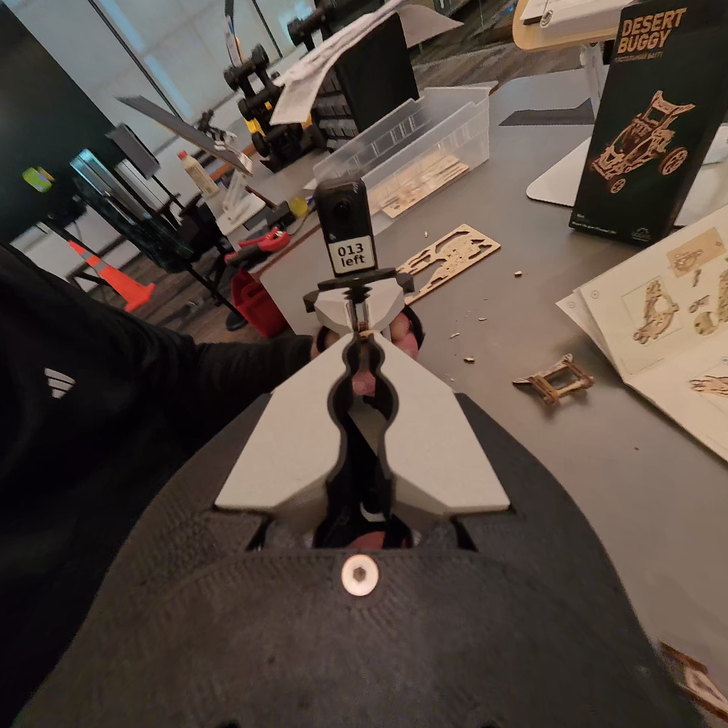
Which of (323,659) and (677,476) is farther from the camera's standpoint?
(677,476)

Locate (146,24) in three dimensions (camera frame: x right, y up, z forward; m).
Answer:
(-2.390, 3.732, 3.357)

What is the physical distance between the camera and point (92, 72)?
11.034 feet

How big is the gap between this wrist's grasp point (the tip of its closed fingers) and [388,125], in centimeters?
68.7

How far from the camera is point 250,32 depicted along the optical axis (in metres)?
3.723

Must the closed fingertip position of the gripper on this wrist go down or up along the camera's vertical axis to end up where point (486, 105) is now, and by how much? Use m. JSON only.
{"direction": "up", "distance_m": 0.402}

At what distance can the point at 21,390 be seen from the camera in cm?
24.4

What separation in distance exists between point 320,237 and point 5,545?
0.637m

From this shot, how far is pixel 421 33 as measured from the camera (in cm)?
69.5

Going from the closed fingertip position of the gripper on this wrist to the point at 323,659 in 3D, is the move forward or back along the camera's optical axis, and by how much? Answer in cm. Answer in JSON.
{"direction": "back", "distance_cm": 11.1}

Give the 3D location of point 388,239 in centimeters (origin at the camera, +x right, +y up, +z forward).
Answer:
(4.3, 22.3, 54.9)

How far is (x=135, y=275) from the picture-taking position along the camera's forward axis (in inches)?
151.67

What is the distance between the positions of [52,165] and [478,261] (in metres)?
3.831

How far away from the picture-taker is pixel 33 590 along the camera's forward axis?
0.210m

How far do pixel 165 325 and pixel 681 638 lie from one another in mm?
3114

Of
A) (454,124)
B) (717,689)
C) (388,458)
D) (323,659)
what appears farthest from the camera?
(454,124)

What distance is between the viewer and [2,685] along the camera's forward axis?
0.186 meters

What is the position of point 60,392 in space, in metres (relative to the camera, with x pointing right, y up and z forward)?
(-0.267, -0.025, 0.268)

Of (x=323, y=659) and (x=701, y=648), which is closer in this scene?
(x=323, y=659)

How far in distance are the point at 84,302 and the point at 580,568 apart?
1.477ft

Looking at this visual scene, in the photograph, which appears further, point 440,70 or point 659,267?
point 440,70

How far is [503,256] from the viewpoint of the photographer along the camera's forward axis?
40.2cm

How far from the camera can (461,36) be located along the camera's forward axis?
3692 millimetres

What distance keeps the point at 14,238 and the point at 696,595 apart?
4.339m

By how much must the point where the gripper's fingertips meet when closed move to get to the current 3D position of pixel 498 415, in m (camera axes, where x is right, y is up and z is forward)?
(0.126, -0.063, 0.135)

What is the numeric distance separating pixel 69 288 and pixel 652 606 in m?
0.552

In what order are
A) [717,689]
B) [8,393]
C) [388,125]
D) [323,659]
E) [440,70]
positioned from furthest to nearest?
[440,70] → [388,125] → [8,393] → [717,689] → [323,659]
